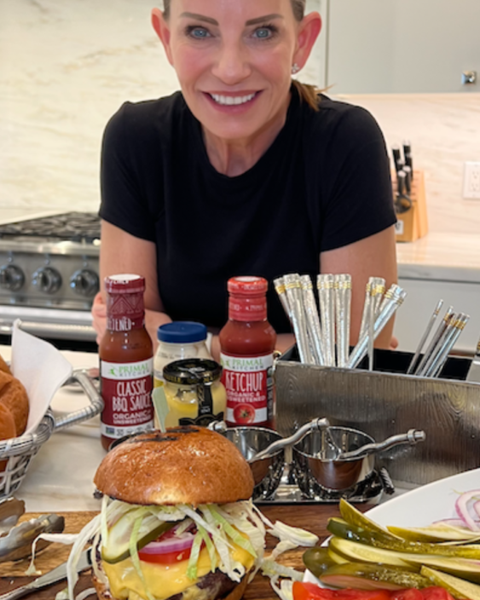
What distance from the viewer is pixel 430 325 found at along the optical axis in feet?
3.46

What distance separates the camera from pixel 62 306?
107 inches

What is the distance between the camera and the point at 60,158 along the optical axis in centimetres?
338

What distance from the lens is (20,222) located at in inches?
118

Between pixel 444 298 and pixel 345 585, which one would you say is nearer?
pixel 345 585

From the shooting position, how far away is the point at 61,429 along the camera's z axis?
1.21 meters

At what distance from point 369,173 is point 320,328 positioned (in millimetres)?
553

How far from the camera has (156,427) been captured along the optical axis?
1168mm

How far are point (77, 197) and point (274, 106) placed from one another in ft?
6.94

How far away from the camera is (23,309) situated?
275 cm

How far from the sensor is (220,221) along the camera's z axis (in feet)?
5.28

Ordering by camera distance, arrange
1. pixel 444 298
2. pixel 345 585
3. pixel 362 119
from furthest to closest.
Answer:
pixel 444 298
pixel 362 119
pixel 345 585

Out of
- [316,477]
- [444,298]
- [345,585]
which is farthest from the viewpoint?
[444,298]

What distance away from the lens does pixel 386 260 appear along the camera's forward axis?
5.04ft

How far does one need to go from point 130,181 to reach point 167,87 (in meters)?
1.73

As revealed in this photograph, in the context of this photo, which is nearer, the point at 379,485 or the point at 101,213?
the point at 379,485

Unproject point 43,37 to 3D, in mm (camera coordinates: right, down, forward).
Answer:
(-834, -1115, 3292)

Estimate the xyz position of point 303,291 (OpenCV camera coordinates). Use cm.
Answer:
(9, -1, 108)

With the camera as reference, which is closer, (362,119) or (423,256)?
(362,119)

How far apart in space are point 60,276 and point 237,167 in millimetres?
1285

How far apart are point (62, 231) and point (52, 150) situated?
29.8 inches

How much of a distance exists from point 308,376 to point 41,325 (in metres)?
1.83

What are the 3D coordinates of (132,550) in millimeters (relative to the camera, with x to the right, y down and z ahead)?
(-104, 242, 753)
